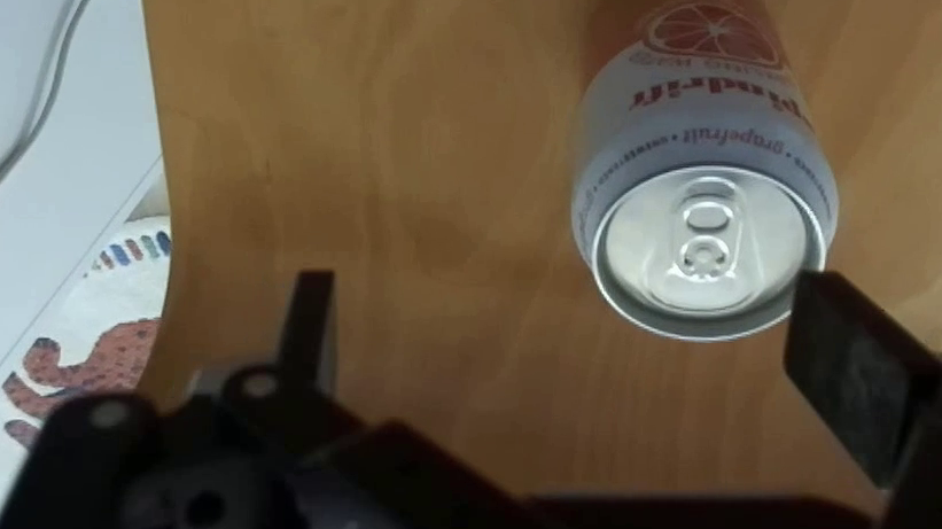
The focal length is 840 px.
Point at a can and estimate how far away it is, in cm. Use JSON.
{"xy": [694, 101], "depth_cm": 21.8}
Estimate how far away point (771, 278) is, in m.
0.21
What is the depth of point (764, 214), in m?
0.21
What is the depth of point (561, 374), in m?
0.39
